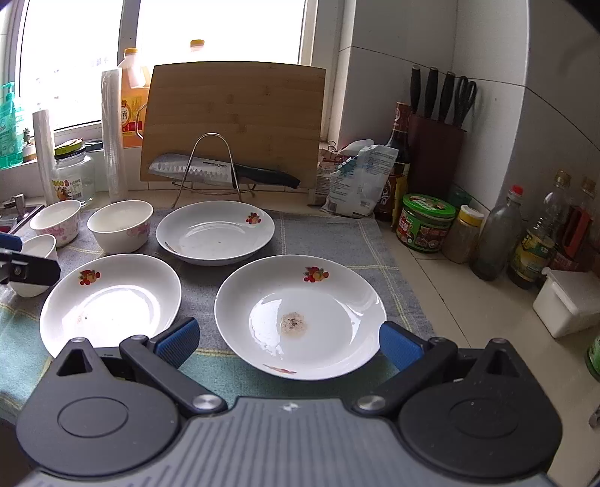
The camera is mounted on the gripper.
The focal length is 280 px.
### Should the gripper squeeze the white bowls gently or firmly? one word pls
Gently

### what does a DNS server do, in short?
It translates domain names into IP addresses.

### does the point at <372, 166> exceed 34 centimeters in distance from the camera
Yes.

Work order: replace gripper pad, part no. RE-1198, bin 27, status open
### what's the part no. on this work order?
The part number is RE-1198.

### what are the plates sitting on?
a grey and teal cloth on a countertop

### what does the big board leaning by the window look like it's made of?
It looks like it's made of wood or bamboo.

